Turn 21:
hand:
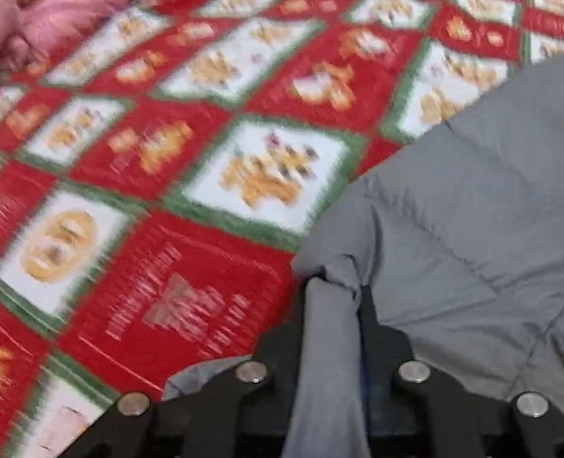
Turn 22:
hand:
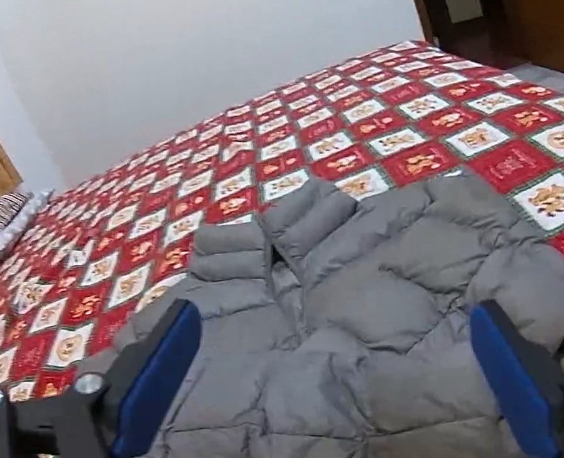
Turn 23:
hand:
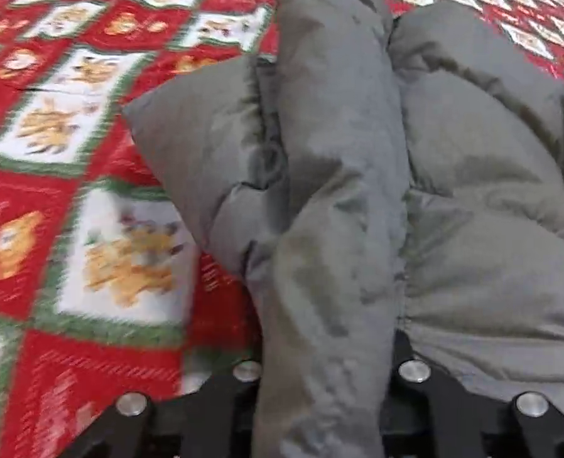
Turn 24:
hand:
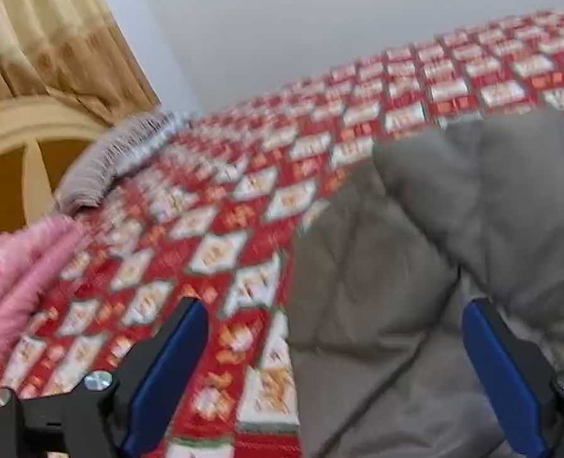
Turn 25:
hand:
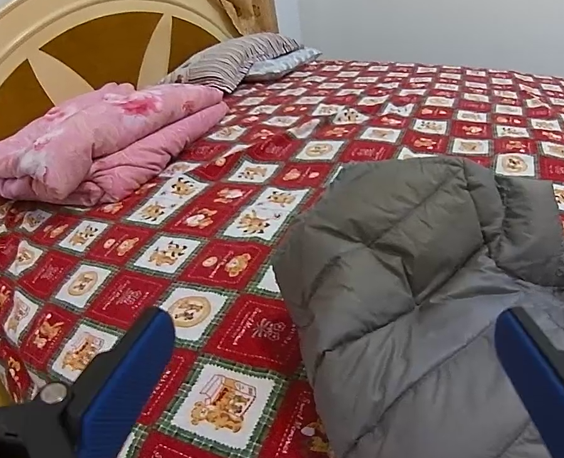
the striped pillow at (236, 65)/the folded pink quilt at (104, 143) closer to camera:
the folded pink quilt
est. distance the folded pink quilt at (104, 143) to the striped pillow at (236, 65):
31.0 inches
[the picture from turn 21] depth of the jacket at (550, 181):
6.4 inches
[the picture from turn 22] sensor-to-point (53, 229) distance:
40.5 inches
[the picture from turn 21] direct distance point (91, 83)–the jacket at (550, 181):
15.0 inches
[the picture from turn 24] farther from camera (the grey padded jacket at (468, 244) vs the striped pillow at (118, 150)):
the striped pillow
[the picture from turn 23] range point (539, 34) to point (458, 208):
21.3 inches
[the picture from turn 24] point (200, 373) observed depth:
15.0 inches
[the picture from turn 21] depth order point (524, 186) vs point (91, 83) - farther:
point (91, 83)
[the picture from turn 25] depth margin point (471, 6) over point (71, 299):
52.8 inches
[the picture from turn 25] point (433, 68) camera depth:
51.6 inches
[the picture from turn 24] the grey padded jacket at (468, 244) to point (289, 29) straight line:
86.3 inches
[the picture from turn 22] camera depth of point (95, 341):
19.1 inches
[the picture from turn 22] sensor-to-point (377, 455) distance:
8.2 inches
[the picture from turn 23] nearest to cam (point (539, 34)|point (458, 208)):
point (458, 208)
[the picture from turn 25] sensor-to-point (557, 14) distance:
60.9 inches
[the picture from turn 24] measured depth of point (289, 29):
79.0 inches
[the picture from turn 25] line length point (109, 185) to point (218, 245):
11.2 inches
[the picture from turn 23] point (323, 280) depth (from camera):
3.4 inches
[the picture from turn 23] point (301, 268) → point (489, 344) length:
3.7 inches
